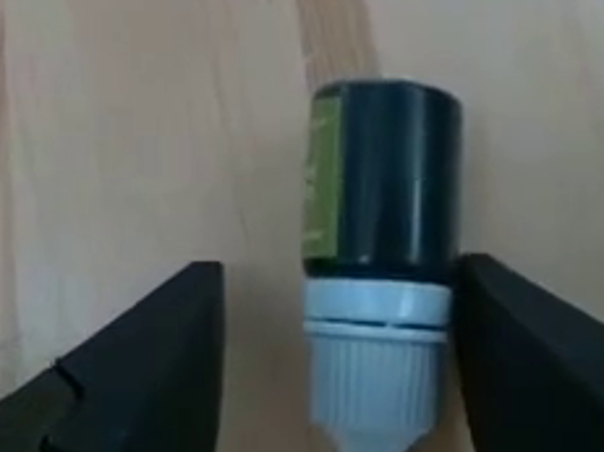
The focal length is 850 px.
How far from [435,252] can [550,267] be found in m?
0.02

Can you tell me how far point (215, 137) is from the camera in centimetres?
11.3

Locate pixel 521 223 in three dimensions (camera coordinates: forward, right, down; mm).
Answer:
(109, 28, -1)

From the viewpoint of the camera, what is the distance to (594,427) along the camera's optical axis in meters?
0.07

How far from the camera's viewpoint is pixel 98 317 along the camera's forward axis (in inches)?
4.43

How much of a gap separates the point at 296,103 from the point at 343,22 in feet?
0.04

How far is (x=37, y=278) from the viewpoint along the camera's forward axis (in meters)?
0.11

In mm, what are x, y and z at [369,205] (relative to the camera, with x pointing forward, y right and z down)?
(94, 7, -2)

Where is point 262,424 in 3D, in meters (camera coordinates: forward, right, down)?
(0.109, -0.005, 0.025)

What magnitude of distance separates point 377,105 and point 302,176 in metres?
0.02

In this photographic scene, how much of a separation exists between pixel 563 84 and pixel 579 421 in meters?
0.05

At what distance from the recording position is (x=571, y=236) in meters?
0.11

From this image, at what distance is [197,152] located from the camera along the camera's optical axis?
0.11m

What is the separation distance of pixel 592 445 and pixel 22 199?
0.256 feet

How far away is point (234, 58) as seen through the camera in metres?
0.11

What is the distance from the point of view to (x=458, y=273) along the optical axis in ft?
0.35

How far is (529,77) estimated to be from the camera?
0.361ft

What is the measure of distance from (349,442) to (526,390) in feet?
0.07
